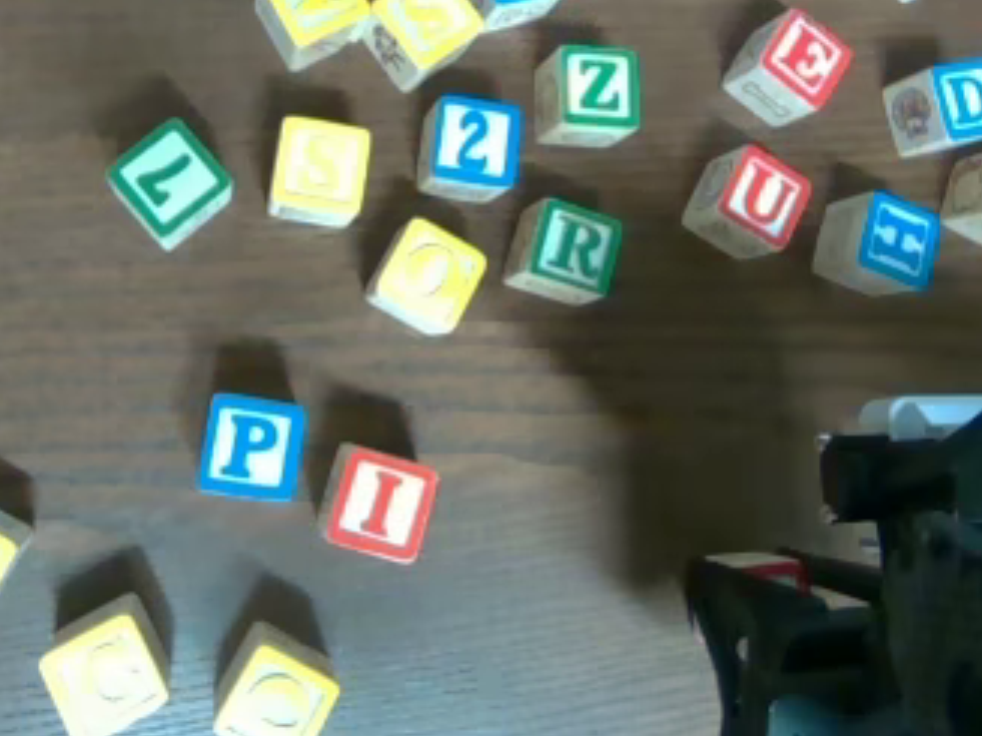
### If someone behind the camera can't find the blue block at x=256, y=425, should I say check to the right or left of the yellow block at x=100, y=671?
right

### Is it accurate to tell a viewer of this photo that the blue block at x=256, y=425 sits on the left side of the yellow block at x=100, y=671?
no

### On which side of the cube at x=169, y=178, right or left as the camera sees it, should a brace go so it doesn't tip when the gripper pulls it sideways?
right

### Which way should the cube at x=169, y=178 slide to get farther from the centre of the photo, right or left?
left

